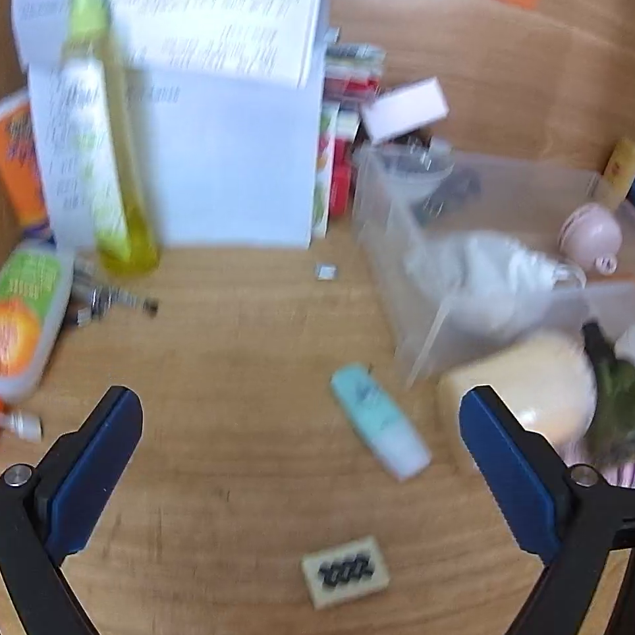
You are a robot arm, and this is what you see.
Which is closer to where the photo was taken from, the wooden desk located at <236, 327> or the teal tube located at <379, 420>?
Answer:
The teal tube.
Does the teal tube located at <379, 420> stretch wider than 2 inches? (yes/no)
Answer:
No.
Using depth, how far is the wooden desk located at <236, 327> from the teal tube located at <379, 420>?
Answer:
10.9 centimetres.
